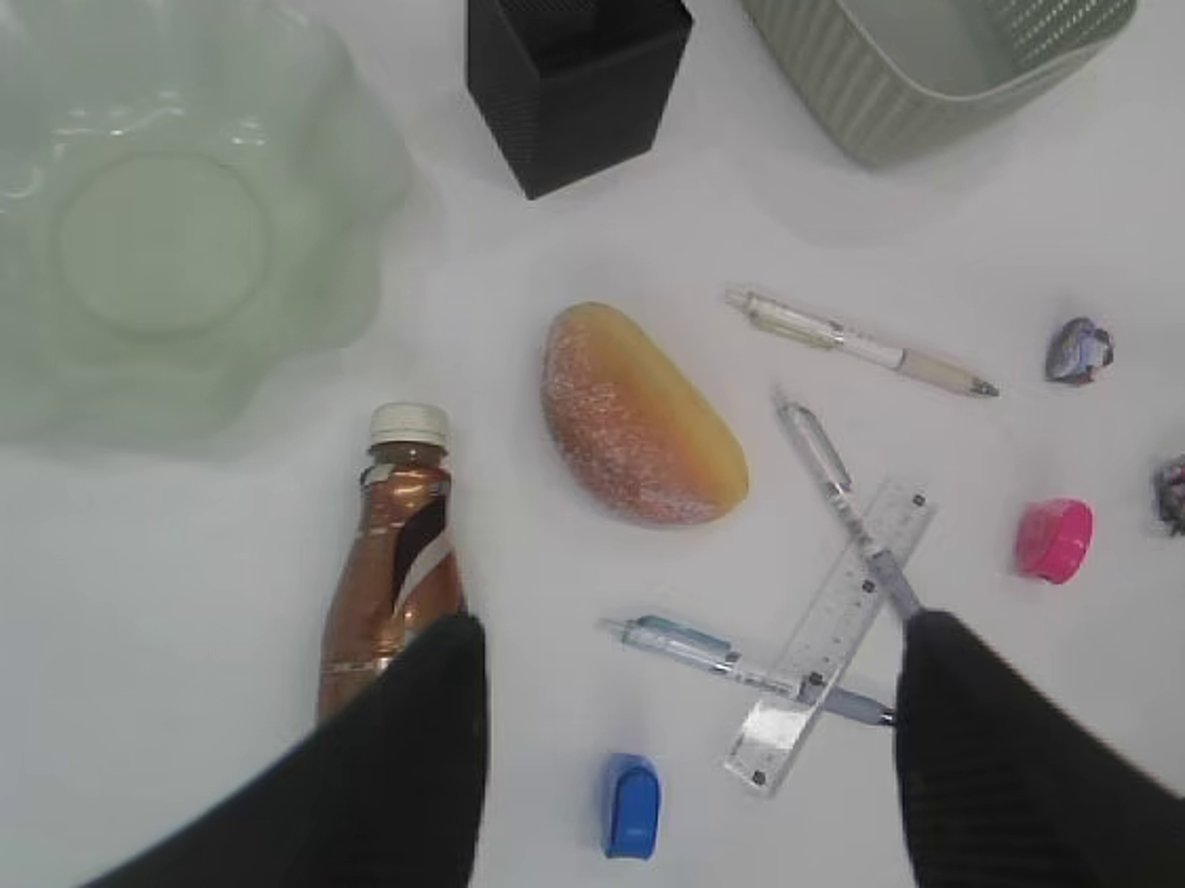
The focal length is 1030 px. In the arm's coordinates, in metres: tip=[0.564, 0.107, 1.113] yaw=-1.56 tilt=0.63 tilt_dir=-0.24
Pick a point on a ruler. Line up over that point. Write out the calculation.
Ruler: pixel (831, 638)
Spot straight below the gripper: (540, 672)
Gap right in the picture ≈ 0.132 m
Gap up in the picture ≈ 0.017 m
Picture right, in the arm's axes = (cos(yaw), sin(yaw)) = (cos(-1.56), sin(-1.56)) = (0.011, -1.000)
Picture up, in the arm's axes = (-sin(yaw), cos(yaw)) = (1.000, 0.011)
Move = gap right * picture right + gap up * picture up = 0.132 * (0.011, -1.000) + 0.017 * (1.000, 0.011) = (0.018, -0.132) m
Goal = tip + move = (0.564, 0.107) + (0.018, -0.132) = (0.582, -0.025) m
Distance to move = sqrt(0.018^2 + (-0.132)^2) = 0.133 m
Lined up already (within 0.02 m)? 0.133 >= 0.02, so no
